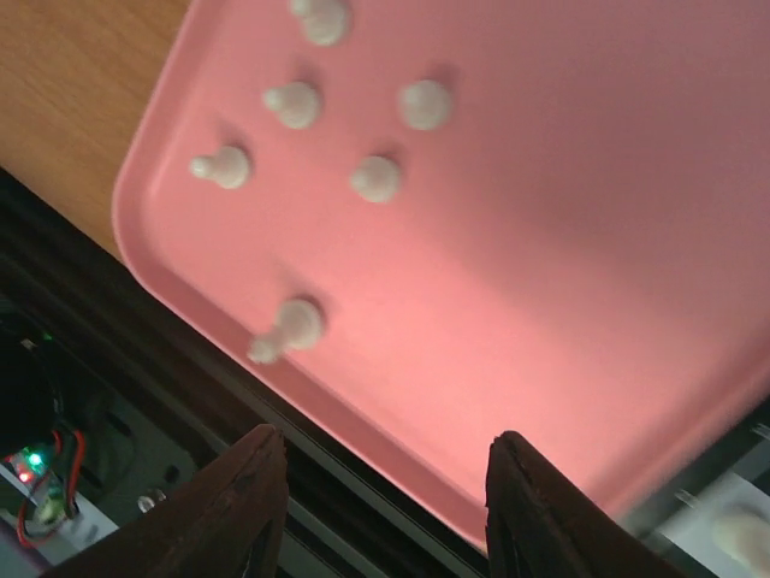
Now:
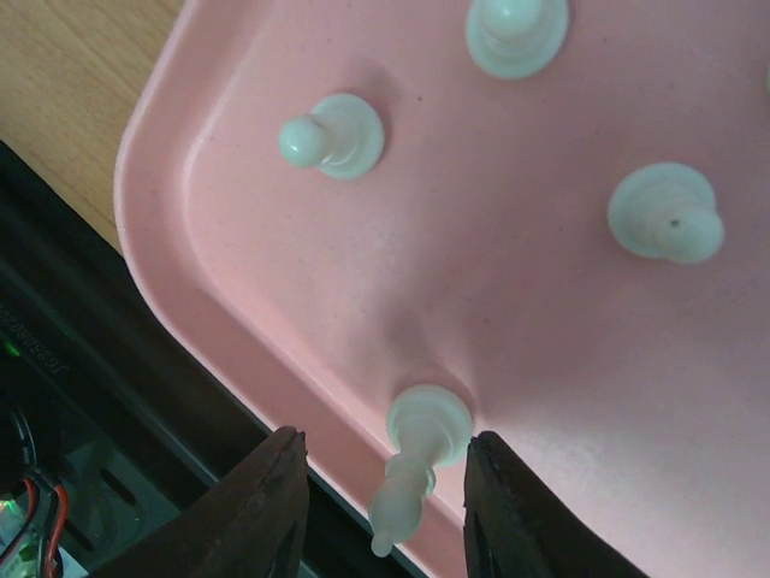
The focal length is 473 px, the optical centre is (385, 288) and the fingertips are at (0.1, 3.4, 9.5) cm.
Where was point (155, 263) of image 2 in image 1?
[139, 256]
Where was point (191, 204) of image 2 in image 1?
[157, 216]
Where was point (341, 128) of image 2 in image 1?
[220, 158]
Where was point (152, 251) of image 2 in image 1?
[136, 249]
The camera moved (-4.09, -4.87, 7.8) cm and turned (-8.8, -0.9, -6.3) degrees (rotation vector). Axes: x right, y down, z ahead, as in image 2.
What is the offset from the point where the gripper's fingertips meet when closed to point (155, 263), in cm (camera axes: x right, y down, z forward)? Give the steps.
Match in image 1: (139, 256)
Lens distortion: small
With the camera's turn undone = (139, 256) rotated by (8.8, 0.9, 6.3) degrees = (151, 155)
Parallax in y = 155 - 263 = -108 px
Pixels from centre = 155 - 288 = -133 px
Depth = (focal length * move down - pixels from centre * move ahead) / parallax = (473 * (-4.87) - (-133) * 7.8) / (-108) = (-2303.51 - (-1037.4)) / (-108) = -1266.11 / (-108) = 11.7 cm
Right of the camera = (x - centre x) * depth / focal length = (155 - 385) * 11.7 / 473 = -5.7 cm
Down from the camera = (y - centre y) * depth / focal length = (263 - 288) * 11.7 / 473 = -0.6 cm
From the fingertips = (right, down, depth) - fingertips = (-5.7, -0.6, 11.7) - (0.1, 3.4, 9.5) = (-5.8, -4.0, 2.2) cm
Is that point where the fingertips would close? no
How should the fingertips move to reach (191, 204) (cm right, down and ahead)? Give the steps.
Match in image 1: (157, 216)
Lens distortion: small
With the camera's turn undone = (157, 216) rotated by (8.8, 0.9, 6.3) degrees = (171, 115)
Parallax in y = 115 - 204 = -89 px
Pixels from centre = 115 - 288 = -173 px
Depth = (focal length * move down - pixels from centre * move ahead) / parallax = (473 * (-4.87) - (-173) * 7.8) / (-89) = (-2303.51 - (-1349.4)) / (-89) = -954.11 / (-89) = 10.7 cm
Right of the camera = (x - centre x) * depth / focal length = (191 - 385) * 10.7 / 473 = -4.4 cm
Down from the camera = (y - centre y) * depth / focal length = (204 - 288) * 10.7 / 473 = -1.9 cm
From the fingertips = (right, down, depth) - fingertips = (-4.4, -1.9, 10.7) - (0.1, 3.4, 9.5) = (-4.5, -5.3, 1.2) cm
Is that point where the fingertips would close? no
